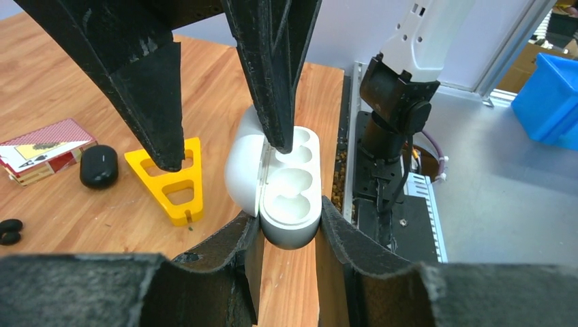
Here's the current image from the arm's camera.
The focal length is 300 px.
Between the black oval pod located at (99,165) and the white charging case located at (292,187), what's closest to the camera?
the white charging case
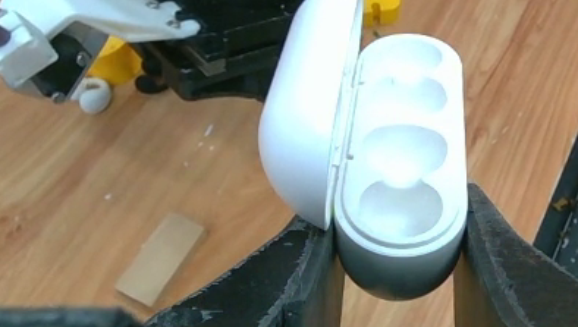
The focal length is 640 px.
Between pixel (338,230) and pixel (267,321), what's closest to the camera?
pixel (267,321)
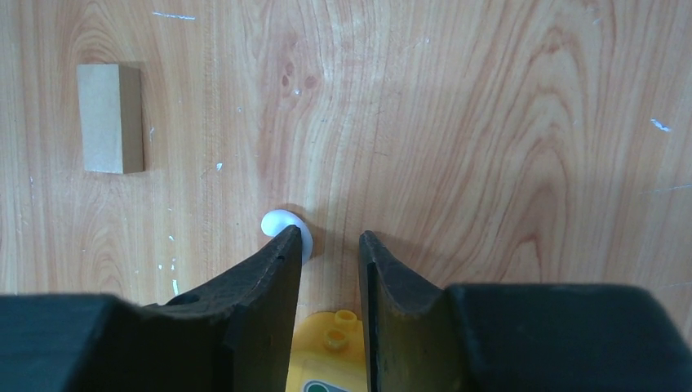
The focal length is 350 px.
Between pixel (233,329) and the small block located at (110,118), what's closest to the camera?
pixel (233,329)
